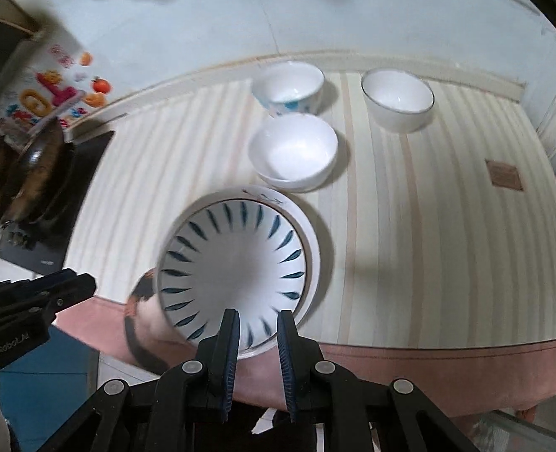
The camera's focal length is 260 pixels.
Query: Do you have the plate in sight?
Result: Yes
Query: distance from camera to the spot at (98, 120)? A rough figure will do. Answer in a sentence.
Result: I'd say 56 cm.
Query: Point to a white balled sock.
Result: I can't tell, because I don't see any white balled sock.
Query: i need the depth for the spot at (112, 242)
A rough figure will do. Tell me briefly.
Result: Somewhere near 38 cm.
